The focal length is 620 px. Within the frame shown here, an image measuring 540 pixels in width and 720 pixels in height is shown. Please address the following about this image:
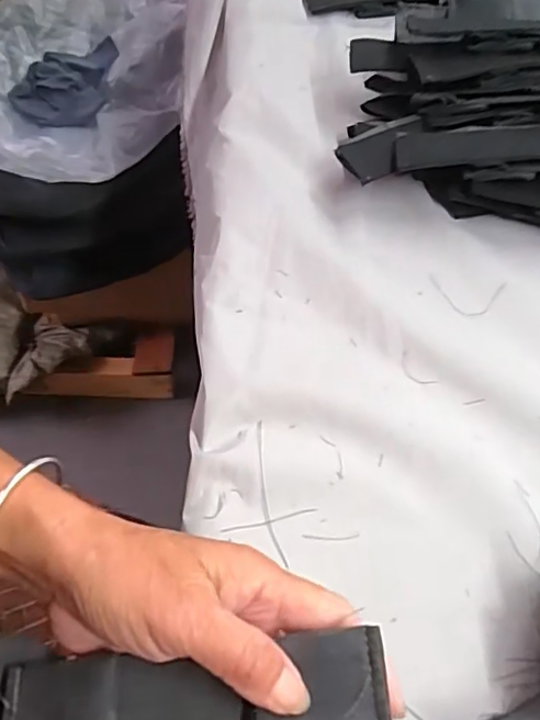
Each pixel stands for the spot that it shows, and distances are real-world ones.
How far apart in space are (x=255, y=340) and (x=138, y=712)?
0.701ft

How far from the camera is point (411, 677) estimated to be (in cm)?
31.8

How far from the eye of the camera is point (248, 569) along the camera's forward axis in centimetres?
26.5

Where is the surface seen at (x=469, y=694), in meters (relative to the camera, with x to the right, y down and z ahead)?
(0.096, 0.157, 0.315)

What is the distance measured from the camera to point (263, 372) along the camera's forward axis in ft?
1.29

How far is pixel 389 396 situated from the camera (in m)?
0.39

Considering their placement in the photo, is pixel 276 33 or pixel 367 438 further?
pixel 276 33

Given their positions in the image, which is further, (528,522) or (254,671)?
(528,522)

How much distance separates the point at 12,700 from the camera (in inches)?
10.48

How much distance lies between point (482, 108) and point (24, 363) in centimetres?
89.0

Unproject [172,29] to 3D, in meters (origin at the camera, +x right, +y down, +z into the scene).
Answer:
(-0.137, -0.470, 0.822)

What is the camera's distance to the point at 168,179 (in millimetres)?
812

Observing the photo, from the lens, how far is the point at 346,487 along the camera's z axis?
0.36 meters

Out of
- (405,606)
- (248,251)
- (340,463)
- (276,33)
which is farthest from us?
(276,33)

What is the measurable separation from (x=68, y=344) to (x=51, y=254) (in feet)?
0.99

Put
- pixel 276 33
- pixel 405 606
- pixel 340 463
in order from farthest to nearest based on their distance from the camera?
pixel 276 33, pixel 340 463, pixel 405 606

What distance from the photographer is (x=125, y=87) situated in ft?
2.88

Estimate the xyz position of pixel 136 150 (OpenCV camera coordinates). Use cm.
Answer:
(-18.0, -28.7, 81.1)

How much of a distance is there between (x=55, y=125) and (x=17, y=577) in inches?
29.51

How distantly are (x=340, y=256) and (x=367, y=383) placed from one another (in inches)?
3.87

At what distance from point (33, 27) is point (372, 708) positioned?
974mm

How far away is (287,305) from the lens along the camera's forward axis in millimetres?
420

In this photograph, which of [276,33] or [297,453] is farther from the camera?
[276,33]
